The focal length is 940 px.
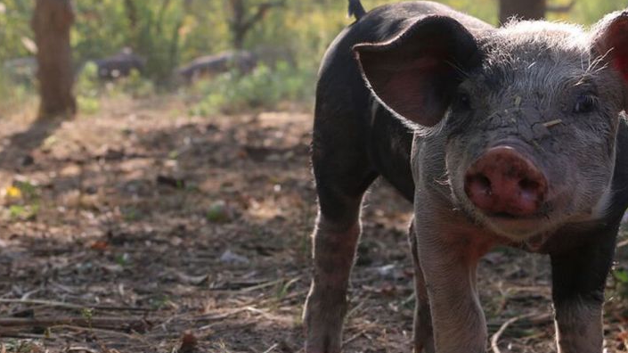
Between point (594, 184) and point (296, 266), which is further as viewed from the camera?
point (296, 266)

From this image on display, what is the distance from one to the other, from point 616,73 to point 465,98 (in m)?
0.46

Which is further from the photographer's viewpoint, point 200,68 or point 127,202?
point 200,68

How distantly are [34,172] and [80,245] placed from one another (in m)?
2.38

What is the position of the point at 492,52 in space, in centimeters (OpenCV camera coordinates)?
(51, -36, 271)

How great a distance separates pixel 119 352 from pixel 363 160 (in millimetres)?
1168

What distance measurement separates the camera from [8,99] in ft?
37.8

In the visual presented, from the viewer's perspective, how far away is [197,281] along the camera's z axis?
15.6 ft

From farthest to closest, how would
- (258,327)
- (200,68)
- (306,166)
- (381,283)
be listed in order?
1. (200,68)
2. (306,166)
3. (381,283)
4. (258,327)

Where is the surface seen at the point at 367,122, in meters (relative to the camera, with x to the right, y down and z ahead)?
(0.20, -0.20, 3.46)

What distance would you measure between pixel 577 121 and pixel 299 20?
20.6 metres

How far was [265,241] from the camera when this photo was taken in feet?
18.2

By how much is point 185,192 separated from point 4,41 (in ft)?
40.2

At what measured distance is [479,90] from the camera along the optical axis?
8.58 feet

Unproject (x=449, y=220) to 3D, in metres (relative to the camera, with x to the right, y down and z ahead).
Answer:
(0.39, 0.13, 2.76)

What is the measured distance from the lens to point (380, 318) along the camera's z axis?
4.25 metres

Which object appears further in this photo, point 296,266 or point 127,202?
point 127,202

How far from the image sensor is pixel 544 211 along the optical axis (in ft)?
7.62

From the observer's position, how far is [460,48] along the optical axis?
272 cm

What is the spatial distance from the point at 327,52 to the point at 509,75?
137 cm

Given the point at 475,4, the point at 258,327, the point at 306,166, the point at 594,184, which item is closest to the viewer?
the point at 594,184

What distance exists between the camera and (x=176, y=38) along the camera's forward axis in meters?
16.6

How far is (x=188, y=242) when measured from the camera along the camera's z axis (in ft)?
18.0
